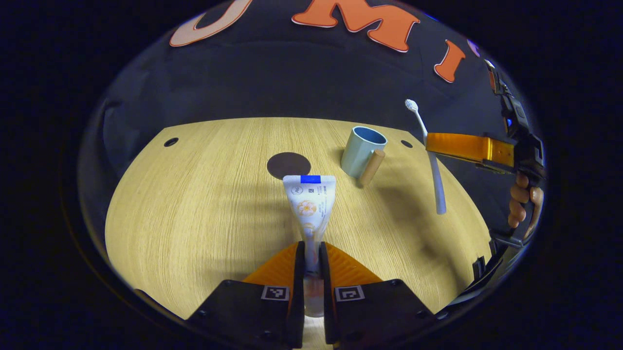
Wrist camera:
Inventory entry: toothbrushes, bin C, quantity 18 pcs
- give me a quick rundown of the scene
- A gripper with orange fingers is holding a white tube with a blue end over a light wood table. A light blue mug stands on the table, and a second orange gripper on the right holds a toothbrush. Large orange letters are on the dark surface behind.
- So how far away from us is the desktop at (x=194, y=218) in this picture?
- 19.5 cm
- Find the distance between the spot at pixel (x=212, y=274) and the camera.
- 14.1 cm
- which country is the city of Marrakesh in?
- Morocco
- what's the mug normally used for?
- drinking hot drinks
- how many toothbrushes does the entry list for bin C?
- 18 pcs
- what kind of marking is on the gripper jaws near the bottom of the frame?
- There are small black and white square markers on them.
